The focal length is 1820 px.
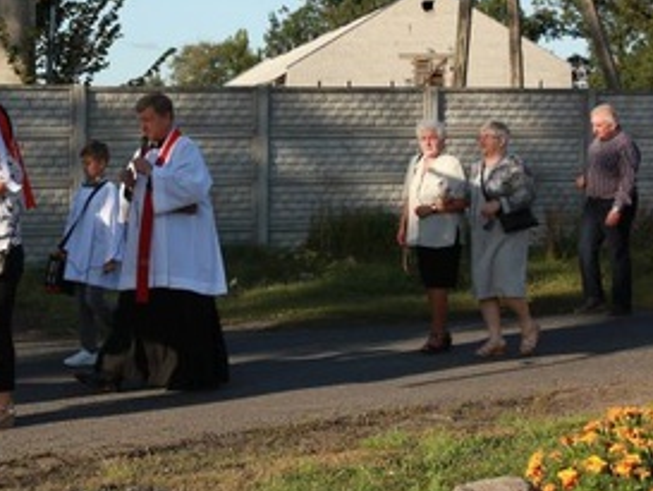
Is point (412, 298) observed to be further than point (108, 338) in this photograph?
Yes

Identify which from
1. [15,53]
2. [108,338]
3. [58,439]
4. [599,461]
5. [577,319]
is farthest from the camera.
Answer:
[15,53]

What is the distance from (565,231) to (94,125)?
5.76m

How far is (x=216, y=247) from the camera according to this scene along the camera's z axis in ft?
39.7

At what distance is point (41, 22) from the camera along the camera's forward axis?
33580 millimetres

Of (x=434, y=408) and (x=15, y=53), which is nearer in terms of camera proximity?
(x=434, y=408)

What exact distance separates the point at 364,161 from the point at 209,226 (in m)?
9.31

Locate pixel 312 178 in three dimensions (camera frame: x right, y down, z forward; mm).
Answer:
(-169, -768, 20960)

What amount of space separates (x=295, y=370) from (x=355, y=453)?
13.9 ft

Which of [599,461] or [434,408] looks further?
[434,408]

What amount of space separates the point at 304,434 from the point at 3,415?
1.74 meters

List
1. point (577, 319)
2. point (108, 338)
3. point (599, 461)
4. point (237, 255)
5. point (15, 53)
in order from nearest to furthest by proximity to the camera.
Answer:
point (599, 461)
point (108, 338)
point (577, 319)
point (237, 255)
point (15, 53)

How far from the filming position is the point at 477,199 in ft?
45.6

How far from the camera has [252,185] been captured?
20781 mm

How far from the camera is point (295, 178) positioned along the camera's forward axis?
20.9 m

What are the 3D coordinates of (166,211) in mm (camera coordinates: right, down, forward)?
(-1044, -218, 11861)

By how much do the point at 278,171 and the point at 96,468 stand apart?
39.5 ft

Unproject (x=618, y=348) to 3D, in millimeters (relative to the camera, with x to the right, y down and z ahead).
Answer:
(2246, 793, 14497)

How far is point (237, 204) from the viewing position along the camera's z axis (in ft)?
68.0

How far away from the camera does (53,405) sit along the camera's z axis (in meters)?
11.4

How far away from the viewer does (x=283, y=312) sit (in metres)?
16.9

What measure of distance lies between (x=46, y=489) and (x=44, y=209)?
1172 centimetres

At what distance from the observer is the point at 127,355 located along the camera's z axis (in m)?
12.0
